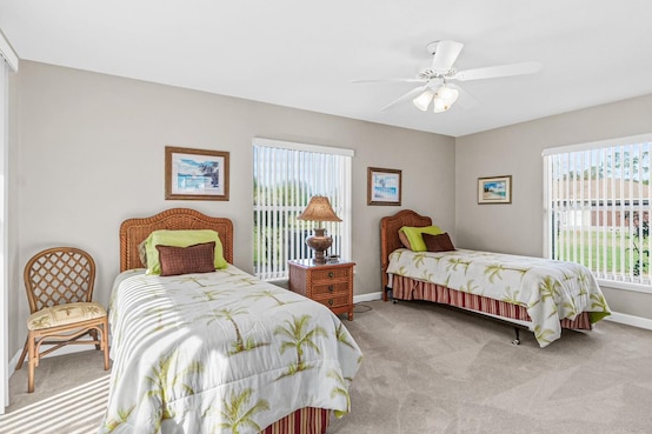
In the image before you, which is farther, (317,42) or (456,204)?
(456,204)

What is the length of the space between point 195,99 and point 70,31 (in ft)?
4.22

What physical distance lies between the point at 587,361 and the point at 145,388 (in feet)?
11.0

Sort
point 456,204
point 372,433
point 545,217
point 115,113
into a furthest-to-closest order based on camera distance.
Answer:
point 456,204
point 545,217
point 115,113
point 372,433

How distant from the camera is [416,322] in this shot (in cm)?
401

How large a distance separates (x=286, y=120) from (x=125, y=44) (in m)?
1.90

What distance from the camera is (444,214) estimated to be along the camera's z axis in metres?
5.73

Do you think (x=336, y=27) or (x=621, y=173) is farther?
(x=621, y=173)

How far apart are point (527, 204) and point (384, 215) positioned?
6.49ft

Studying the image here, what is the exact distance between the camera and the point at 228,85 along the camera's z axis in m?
3.50

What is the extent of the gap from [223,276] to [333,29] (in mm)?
2044

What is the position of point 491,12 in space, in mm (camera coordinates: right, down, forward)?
(1041, -1290, 2193)

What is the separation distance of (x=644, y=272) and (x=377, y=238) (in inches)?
119

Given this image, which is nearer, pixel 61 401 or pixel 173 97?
pixel 61 401

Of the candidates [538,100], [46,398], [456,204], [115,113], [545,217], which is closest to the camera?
[46,398]

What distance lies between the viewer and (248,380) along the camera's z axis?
1.63 metres

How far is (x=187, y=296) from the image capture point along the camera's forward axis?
217 cm

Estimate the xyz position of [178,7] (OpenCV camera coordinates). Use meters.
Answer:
(-0.92, -1.31, 2.16)

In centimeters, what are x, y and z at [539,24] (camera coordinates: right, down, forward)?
(143, -130, 234)

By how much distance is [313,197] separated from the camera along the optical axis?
4.13 metres

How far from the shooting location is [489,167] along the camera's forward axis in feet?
17.5

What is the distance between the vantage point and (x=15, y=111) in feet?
9.25

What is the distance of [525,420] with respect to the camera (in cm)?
213
